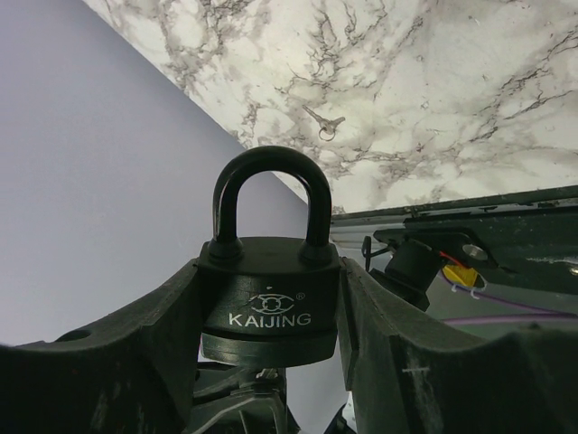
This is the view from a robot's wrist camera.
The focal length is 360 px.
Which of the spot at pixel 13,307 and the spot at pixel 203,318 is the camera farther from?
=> the spot at pixel 13,307
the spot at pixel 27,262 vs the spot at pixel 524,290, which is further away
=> the spot at pixel 27,262
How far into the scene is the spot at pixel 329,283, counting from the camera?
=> about 13.3 centimetres
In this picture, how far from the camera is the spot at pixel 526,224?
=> about 33.9 centimetres
